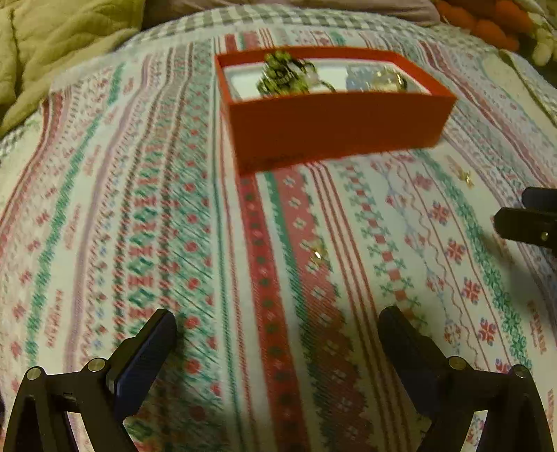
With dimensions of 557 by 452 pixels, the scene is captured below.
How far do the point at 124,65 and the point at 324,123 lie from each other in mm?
335

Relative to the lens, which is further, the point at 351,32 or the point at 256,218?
the point at 351,32

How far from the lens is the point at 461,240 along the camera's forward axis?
0.125 meters

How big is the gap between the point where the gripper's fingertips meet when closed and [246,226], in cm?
4.0

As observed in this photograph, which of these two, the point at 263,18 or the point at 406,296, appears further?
the point at 263,18

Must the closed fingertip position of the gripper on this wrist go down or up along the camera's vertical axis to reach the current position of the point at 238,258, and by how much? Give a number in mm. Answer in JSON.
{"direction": "up", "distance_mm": 21}

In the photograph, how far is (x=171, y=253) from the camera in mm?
122

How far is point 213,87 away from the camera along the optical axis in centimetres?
21.9

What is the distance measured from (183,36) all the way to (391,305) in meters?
0.426

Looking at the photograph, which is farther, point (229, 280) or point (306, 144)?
point (306, 144)

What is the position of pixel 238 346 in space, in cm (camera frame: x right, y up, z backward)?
(-1.7, -5.1, -9.8)

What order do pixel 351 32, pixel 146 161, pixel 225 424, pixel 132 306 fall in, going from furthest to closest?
pixel 351 32 > pixel 146 161 > pixel 132 306 > pixel 225 424

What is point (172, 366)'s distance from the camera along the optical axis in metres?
0.091

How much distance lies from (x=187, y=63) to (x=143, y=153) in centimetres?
18.2

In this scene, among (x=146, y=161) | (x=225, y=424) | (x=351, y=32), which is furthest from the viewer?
(x=351, y=32)

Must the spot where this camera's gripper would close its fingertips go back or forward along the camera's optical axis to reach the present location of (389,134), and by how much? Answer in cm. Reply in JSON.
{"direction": "forward", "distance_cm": 3.1}

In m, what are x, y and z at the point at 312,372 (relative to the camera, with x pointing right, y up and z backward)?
(0.015, -0.061, -0.092)

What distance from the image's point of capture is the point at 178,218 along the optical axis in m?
0.134

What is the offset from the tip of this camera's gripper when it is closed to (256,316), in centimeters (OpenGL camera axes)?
(-1.0, -0.4, 2.5)

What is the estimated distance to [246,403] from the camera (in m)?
0.084

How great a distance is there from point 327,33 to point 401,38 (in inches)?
5.58

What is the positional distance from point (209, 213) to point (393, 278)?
10.6 centimetres

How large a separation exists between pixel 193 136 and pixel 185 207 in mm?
71

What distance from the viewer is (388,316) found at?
9.3cm

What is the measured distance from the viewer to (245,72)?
0.549 feet

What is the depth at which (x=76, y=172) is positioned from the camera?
0.164 metres

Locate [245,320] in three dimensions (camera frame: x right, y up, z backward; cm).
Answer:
(-1.4, -4.1, -10.4)
